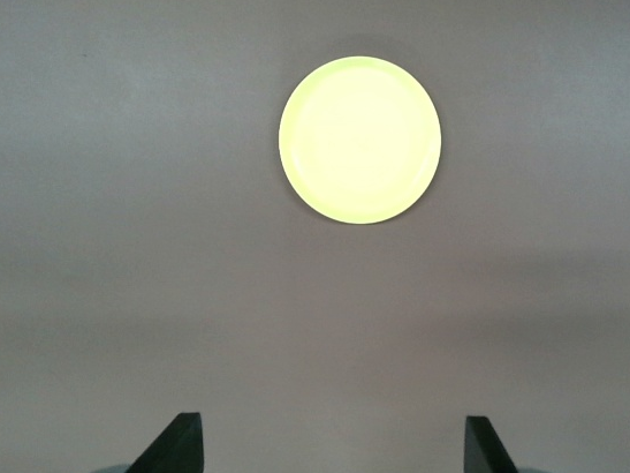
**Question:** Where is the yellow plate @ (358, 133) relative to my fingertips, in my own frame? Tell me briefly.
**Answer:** Approximately 0.4 cm right, 16.9 cm up and 37.2 cm forward.

